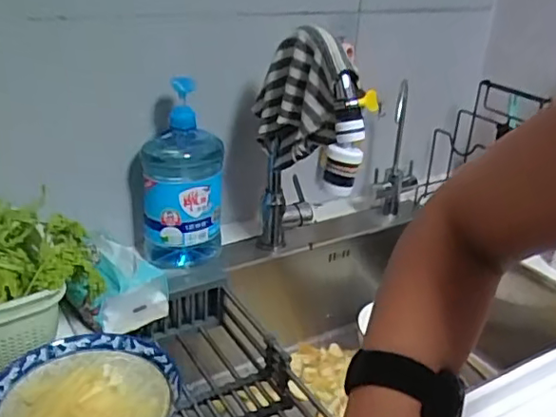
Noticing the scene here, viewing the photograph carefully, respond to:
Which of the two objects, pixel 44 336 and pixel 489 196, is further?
pixel 44 336

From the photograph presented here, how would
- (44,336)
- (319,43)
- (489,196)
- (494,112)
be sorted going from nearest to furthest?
(489,196), (44,336), (319,43), (494,112)

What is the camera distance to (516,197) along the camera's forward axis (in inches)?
13.21

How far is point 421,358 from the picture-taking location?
35.5 centimetres

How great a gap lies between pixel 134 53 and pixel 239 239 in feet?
1.080

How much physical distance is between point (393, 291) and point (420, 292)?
0.076ft

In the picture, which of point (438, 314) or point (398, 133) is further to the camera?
point (398, 133)

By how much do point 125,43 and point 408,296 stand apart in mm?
616

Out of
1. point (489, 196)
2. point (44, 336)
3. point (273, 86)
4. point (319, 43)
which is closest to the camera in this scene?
point (489, 196)

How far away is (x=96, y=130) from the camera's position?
1.111 m

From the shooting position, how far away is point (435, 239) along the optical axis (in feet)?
1.149

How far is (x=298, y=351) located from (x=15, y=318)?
0.524 m

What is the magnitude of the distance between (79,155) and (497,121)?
2.667ft

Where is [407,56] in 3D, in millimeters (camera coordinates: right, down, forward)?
(222, -261, 1002)

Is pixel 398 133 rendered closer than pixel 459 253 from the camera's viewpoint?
No

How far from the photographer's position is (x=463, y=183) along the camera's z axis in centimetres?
36.0

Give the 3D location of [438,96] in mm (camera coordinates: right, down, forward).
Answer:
(306, -214, 1109)

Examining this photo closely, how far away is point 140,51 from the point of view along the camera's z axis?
2.831 ft

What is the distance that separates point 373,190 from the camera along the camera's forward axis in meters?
1.005

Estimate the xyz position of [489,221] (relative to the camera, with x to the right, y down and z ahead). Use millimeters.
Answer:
(125, 8, 342)

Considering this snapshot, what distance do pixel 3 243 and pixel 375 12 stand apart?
640 millimetres

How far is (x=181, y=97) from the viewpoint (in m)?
0.768

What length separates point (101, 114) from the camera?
1078 mm
